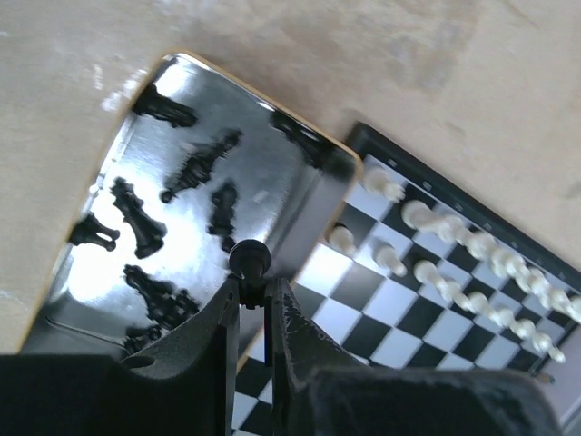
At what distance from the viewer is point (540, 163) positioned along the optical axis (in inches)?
11.66

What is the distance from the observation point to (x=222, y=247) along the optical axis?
9.98 inches

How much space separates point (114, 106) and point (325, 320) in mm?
192

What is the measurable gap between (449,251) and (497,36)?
14.5cm

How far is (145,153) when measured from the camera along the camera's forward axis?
223 mm

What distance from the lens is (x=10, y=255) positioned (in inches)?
8.93

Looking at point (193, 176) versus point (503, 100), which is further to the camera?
point (503, 100)

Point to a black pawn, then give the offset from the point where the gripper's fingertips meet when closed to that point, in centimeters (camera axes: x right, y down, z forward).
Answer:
[250,262], offset (-0.4, -0.9, 0.7)

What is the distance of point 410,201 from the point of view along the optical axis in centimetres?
25.9

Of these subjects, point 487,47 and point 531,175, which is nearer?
point 487,47

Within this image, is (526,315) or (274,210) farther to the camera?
(526,315)

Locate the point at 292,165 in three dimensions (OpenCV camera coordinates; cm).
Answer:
(0.1, -3.3, 24.8)

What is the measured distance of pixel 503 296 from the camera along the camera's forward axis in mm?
311

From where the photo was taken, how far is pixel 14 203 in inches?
8.57

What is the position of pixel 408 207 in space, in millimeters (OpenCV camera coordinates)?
(76, -7, 257)

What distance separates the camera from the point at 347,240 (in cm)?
25.3

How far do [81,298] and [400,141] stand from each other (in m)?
0.23

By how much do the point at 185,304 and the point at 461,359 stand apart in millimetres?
230
